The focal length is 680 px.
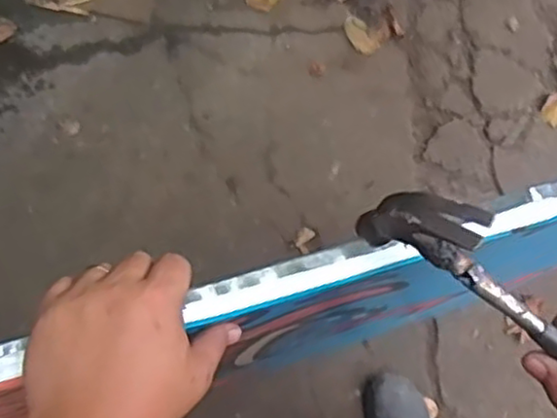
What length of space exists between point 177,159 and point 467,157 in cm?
65.3

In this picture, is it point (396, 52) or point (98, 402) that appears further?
point (396, 52)

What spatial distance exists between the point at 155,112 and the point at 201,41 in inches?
9.00

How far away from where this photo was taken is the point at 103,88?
151.2 cm

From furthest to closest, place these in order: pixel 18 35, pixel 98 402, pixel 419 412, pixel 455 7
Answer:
pixel 455 7 → pixel 18 35 → pixel 419 412 → pixel 98 402

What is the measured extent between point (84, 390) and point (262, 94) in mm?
1253

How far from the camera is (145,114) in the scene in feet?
4.938

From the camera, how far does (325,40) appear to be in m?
1.659

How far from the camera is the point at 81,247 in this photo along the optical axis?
1349 mm

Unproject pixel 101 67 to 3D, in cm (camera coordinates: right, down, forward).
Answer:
(-41.3, -32.9, 152.4)

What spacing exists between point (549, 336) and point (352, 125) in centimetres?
119.7

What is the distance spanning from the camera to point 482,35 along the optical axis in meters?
1.676

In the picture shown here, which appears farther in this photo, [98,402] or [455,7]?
[455,7]

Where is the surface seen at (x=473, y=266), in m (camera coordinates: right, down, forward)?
(0.108, 0.031, 0.391)

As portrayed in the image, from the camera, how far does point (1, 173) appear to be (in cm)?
140.6

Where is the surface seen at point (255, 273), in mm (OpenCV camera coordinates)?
(-16, 40, 437)

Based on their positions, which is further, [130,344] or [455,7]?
[455,7]

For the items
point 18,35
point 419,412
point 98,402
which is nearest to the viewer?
point 98,402

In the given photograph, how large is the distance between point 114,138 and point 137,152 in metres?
0.058

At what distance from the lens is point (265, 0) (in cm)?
167.3

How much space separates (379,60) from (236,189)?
0.495 m

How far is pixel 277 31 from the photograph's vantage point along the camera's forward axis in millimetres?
1659

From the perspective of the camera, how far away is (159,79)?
1543 millimetres
